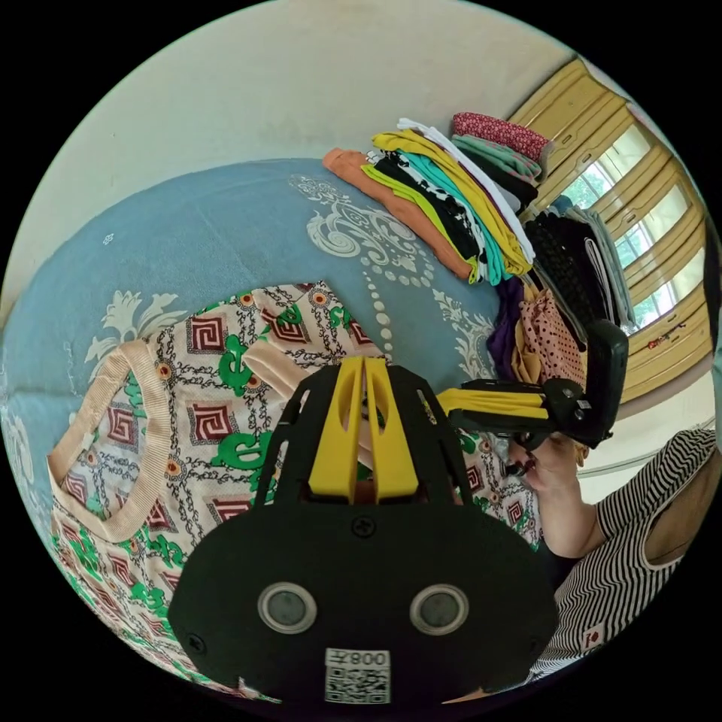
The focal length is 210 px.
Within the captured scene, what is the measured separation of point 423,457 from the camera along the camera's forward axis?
0.230ft

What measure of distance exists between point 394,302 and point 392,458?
250 mm

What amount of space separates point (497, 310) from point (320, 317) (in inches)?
15.90

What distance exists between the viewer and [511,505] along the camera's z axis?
22.2cm

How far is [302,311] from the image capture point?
221 mm

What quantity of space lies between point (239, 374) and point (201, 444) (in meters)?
0.073

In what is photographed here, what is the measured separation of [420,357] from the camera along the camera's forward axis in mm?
268

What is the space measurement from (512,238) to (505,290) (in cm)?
18.0

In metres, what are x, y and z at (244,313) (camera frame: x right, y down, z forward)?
(-0.123, -0.056, 0.193)

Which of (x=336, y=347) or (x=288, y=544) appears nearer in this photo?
(x=288, y=544)

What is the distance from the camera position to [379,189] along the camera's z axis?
1.135 ft

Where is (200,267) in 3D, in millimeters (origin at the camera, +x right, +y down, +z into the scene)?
(-188, -115, 183)

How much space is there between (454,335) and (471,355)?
0.044m

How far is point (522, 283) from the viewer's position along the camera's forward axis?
42.7 centimetres

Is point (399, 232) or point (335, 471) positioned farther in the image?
point (399, 232)

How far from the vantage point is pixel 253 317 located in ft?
0.641

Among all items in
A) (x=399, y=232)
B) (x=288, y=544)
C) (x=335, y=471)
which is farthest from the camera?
(x=399, y=232)

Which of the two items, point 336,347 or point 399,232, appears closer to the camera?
point 336,347

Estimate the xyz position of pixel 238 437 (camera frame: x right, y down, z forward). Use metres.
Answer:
(-0.108, 0.060, 0.157)

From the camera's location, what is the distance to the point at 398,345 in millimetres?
261

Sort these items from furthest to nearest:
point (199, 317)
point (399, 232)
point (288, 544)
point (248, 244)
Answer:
point (399, 232)
point (248, 244)
point (199, 317)
point (288, 544)

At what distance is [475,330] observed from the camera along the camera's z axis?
1.116 feet

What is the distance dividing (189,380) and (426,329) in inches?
11.40
